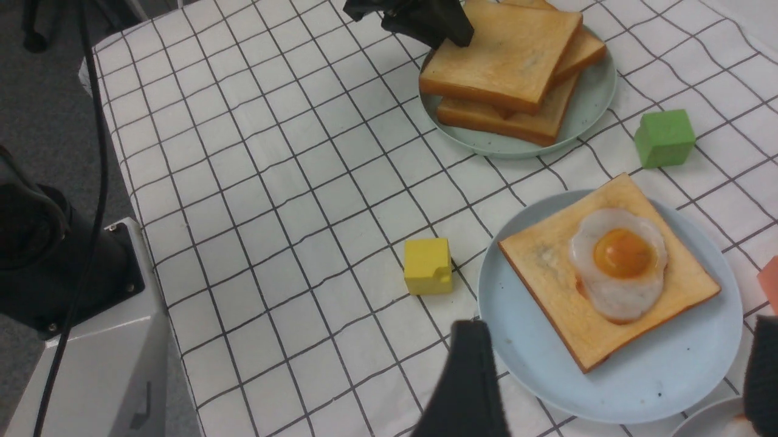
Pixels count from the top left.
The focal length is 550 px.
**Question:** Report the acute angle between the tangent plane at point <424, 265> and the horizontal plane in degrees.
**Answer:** About 2°.

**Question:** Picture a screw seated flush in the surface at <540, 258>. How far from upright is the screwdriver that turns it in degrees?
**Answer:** About 10°.

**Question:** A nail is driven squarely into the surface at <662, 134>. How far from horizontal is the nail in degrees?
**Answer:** About 87°.

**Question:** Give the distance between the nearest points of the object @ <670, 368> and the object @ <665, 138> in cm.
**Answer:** About 4.7 cm.

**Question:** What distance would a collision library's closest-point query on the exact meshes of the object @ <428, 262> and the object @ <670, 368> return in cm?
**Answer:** About 2.3 cm.

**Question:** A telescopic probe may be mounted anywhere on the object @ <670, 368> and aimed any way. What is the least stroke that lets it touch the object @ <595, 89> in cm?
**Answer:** About 5.1 cm.

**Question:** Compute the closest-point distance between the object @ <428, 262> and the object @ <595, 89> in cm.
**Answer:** About 10.3 cm.

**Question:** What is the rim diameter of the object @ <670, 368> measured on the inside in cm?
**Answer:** About 18.1 cm.

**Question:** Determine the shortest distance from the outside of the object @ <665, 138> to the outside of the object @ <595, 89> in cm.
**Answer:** About 4.2 cm.

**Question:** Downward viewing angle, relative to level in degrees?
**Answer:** About 57°.

